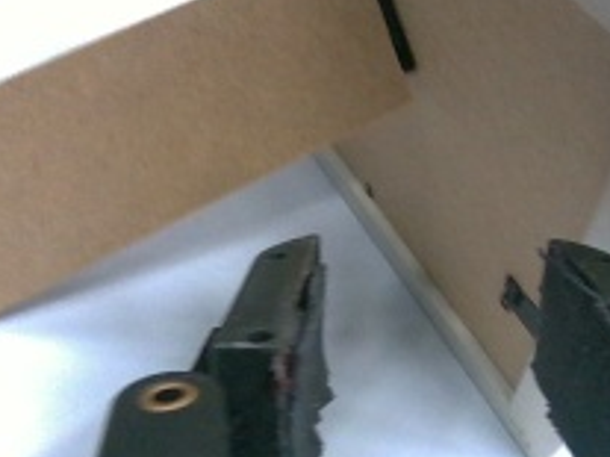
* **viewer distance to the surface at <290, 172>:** 29.6 cm.
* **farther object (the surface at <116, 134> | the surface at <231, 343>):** The surface at <116, 134>.
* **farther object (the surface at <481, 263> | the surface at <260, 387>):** The surface at <481, 263>.
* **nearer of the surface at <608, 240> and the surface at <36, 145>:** The surface at <608, 240>.
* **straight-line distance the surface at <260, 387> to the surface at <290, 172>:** 22.4 cm.
